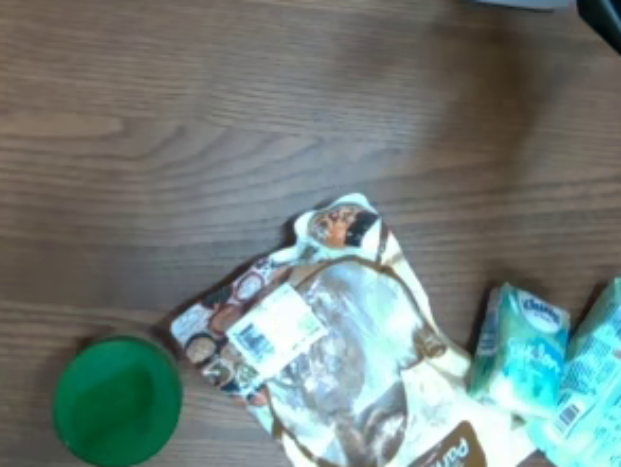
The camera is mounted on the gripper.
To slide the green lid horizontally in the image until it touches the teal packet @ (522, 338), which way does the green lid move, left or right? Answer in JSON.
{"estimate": "right"}
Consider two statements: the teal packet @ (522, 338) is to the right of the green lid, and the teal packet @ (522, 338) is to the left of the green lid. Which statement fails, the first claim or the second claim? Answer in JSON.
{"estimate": "the second claim"}
